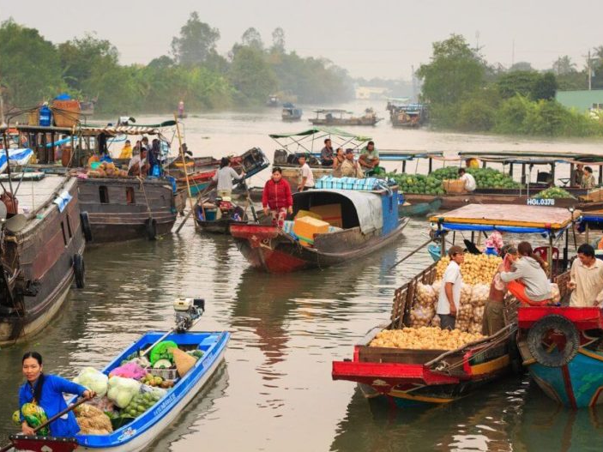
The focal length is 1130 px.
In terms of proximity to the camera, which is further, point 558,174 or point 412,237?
point 558,174

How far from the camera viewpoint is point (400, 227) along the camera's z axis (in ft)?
81.3

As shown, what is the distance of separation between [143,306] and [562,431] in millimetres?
8013

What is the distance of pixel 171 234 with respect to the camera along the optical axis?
83.9 ft

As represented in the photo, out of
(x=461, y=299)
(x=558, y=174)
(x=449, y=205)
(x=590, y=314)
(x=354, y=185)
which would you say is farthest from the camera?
(x=558, y=174)

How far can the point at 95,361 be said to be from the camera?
1415 cm

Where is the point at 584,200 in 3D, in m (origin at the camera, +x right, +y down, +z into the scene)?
(6.96, -0.63, 27.88)

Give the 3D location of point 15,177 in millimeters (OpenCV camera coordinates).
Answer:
(-4963, -847, 19484)

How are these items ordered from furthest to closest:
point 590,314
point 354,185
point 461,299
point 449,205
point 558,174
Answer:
point 558,174, point 449,205, point 354,185, point 461,299, point 590,314

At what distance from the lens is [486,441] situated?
11.5 meters

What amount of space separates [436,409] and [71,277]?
7.76 meters

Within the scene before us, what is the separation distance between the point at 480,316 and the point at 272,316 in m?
4.84

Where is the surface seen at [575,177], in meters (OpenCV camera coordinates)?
(7.34, -1.29, 30.41)

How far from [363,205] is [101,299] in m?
5.94

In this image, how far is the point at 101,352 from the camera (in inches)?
577

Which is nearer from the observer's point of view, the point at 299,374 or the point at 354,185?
the point at 299,374

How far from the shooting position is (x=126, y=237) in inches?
938

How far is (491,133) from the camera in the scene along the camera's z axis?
78.8m

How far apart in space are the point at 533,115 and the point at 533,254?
2473 inches

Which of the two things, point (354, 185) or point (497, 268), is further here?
point (354, 185)

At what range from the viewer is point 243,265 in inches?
853

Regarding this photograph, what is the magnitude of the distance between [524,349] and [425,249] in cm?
1294

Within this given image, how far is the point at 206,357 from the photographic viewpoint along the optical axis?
12.5 metres
